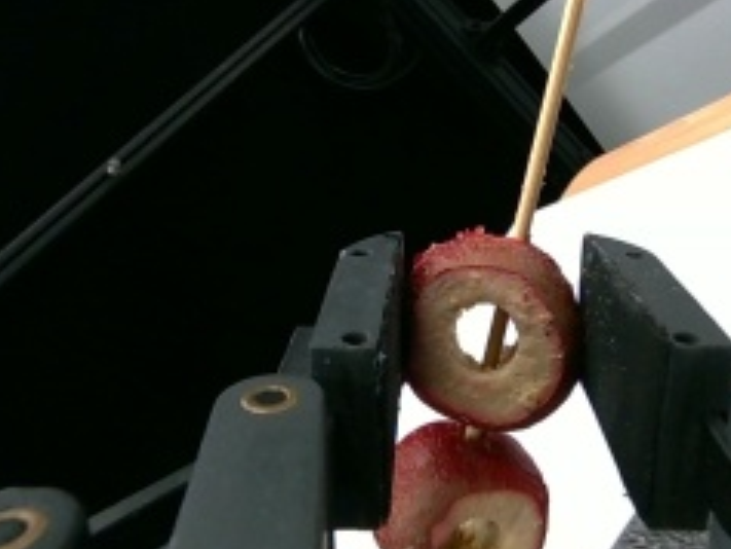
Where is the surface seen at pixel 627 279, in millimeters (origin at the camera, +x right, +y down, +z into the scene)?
(34, 1, 83)

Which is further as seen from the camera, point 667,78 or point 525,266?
point 667,78

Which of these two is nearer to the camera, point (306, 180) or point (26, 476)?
point (26, 476)

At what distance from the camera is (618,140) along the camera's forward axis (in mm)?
1680

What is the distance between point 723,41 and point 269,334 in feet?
3.712

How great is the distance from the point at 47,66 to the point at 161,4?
0.243 meters

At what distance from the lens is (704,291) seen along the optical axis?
293 mm

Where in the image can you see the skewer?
(559, 57)

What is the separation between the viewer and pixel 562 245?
47.5 centimetres

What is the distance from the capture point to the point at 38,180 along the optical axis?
1167mm

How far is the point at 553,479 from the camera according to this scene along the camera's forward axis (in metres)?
0.288

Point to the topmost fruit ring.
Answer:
(519,380)

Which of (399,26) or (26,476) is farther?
(399,26)

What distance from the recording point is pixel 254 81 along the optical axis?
1.341 metres

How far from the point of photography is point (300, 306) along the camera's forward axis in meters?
1.336

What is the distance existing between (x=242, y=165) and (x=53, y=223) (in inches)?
13.55

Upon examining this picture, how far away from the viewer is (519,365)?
0.087 m

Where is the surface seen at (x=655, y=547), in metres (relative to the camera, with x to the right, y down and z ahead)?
(0.085, 0.080, 0.190)

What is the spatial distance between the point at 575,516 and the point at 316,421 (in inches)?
8.98
